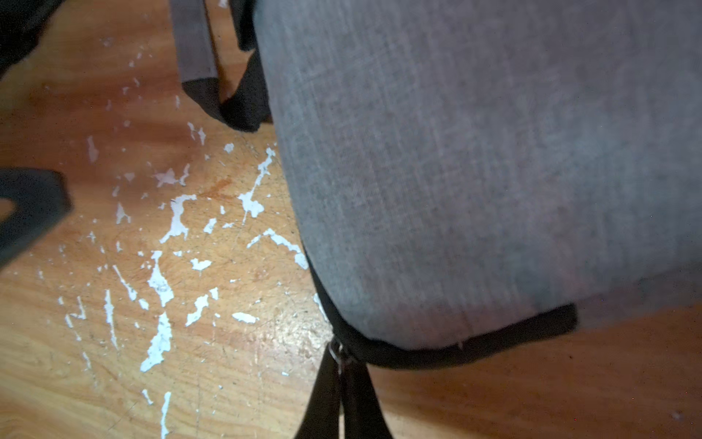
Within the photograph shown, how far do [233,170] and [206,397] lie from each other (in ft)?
0.403

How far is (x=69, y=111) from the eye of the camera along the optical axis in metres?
0.191

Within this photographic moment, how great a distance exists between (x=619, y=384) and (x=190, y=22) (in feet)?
0.892

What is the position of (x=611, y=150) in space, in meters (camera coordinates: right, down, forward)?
(0.070, -0.016, 0.064)

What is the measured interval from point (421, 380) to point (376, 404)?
0.178 feet

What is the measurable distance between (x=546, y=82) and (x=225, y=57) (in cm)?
16.1

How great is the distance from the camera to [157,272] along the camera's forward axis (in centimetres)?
15.6

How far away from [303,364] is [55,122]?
263 millimetres

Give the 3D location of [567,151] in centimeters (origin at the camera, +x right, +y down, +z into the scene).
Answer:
(6.0, -1.6, 6.6)

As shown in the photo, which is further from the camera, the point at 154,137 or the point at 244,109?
the point at 154,137

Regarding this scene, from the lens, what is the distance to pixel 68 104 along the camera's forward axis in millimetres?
192

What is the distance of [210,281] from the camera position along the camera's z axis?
0.472ft

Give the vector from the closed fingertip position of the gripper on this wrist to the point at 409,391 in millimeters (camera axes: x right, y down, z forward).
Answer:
(28, 22, 15)

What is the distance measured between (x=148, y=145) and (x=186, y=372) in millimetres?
137

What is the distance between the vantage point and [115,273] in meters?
0.167

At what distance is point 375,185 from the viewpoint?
0.250ft

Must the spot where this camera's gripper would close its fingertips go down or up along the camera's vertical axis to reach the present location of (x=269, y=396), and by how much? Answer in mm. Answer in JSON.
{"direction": "down", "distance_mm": 37}

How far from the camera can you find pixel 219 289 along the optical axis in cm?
14.2

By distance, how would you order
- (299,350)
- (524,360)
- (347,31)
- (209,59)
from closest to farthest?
(347,31) < (524,360) < (299,350) < (209,59)

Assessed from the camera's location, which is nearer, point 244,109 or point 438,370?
point 438,370

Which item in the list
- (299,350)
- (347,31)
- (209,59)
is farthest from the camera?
(209,59)

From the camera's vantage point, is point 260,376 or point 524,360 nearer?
point 524,360

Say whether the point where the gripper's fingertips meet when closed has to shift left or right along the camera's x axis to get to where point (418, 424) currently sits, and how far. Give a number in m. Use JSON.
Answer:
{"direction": "right", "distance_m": 0.031}

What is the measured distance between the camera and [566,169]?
66 millimetres

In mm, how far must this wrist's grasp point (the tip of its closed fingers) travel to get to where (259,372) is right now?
65

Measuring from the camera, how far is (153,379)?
6.03 inches

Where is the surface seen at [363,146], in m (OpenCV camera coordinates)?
(0.006, -0.020, 0.076)
